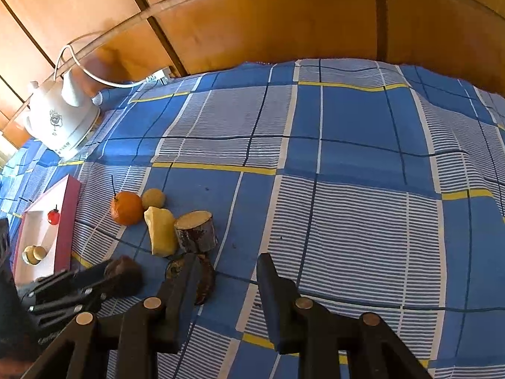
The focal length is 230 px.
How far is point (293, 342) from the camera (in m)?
0.061
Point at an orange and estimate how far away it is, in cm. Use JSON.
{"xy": [125, 204], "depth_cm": 23.7}
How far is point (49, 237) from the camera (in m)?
0.306
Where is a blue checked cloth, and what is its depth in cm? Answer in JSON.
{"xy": [380, 182], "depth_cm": 18.2}
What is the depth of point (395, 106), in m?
0.209
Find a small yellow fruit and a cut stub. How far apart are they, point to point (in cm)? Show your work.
Small yellow fruit: pixel (153, 198), depth ≈ 24.3 cm
Cut stub: pixel (194, 228), depth ≈ 18.7 cm
Gap in the image plane ≈ 6.0 cm
Depth gap = 24.3 − 18.7 = 5.6 cm
Straight-line distance = √(gap in the image plane² + depth gap²) = √(6.0² + 5.6²) = 8.2 cm
